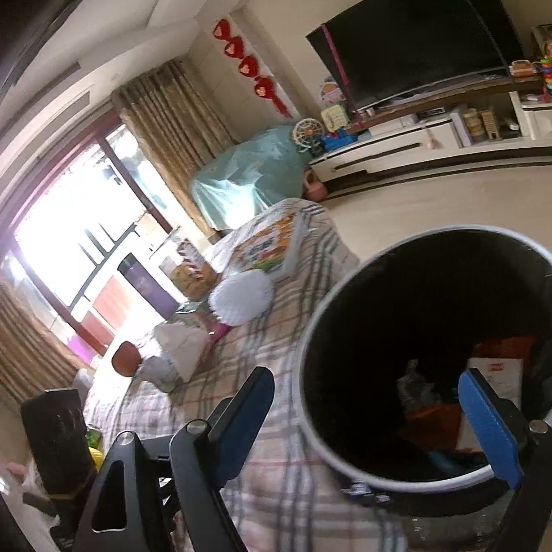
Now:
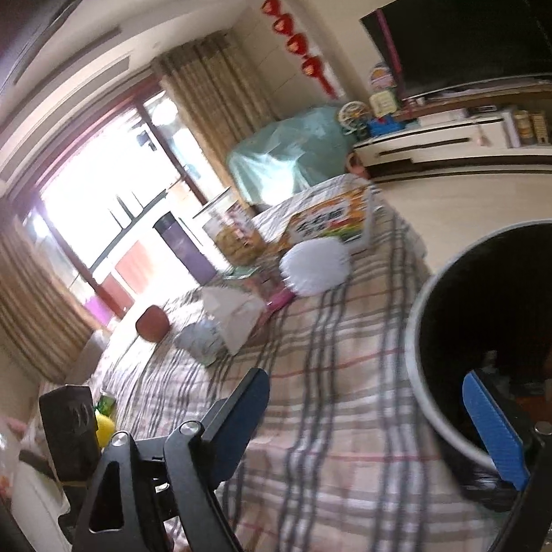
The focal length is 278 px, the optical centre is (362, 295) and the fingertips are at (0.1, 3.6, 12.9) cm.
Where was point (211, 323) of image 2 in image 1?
[166, 355]
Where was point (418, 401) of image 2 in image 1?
[298, 415]
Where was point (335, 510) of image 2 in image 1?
[252, 508]
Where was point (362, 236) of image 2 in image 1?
[283, 265]
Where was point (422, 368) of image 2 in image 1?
[304, 387]
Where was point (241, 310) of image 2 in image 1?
[186, 342]
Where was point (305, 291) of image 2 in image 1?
[233, 322]
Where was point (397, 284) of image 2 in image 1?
[305, 308]
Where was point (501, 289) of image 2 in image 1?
[401, 303]
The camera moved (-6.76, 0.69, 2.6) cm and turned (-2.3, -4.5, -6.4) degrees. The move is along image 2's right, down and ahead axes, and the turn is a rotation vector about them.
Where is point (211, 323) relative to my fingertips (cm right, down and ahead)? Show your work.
Same point in image 1: (166, 355)
Lens distortion: too large to triangulate
Depth ≈ 30.4 cm
Right of the camera ≈ -18.6 cm
Down from the camera ≈ 3.4 cm
Offset = (right, down, depth) - fingertips = (-18.6, 3.4, 30.4) - (0.1, 3.6, 12.9) = (-18.7, -0.2, 17.5) cm
Between the fingers? no
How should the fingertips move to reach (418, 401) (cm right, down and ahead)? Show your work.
Same point in image 1: (298, 415)
Lens distortion: too large to triangulate
Depth ≈ 14.5 cm
Right of the camera ≈ 3.1 cm
Down from the camera ≈ 5.9 cm
Offset = (right, down, depth) - fingertips = (3.1, 5.9, 14.5) - (0.1, 3.6, 12.9) = (3.0, 2.3, 1.6) cm
Between the fingers? no
